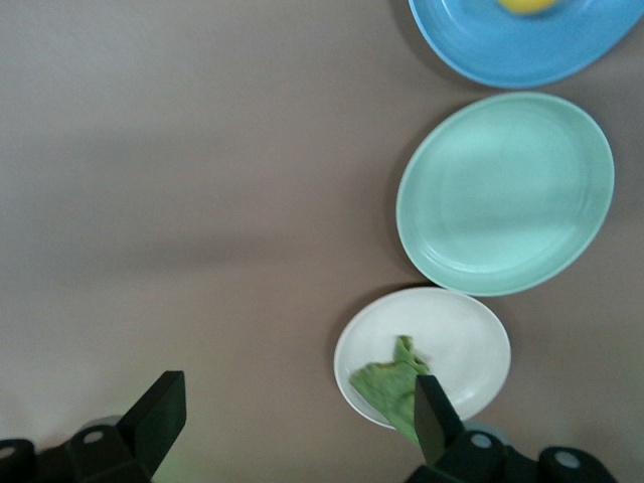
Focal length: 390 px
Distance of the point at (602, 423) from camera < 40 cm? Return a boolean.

false

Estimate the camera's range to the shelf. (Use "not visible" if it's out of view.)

not visible

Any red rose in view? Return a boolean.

false

